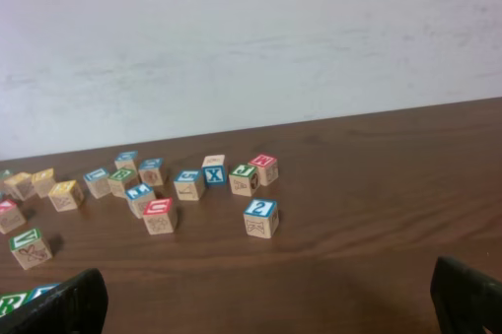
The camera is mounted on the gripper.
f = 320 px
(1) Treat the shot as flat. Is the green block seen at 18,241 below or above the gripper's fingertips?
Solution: above
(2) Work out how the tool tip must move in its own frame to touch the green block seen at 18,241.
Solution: 27.0 cm to the left, then 14.1 cm down, then 21.4 cm forward
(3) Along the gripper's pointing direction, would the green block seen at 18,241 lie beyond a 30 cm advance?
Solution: no
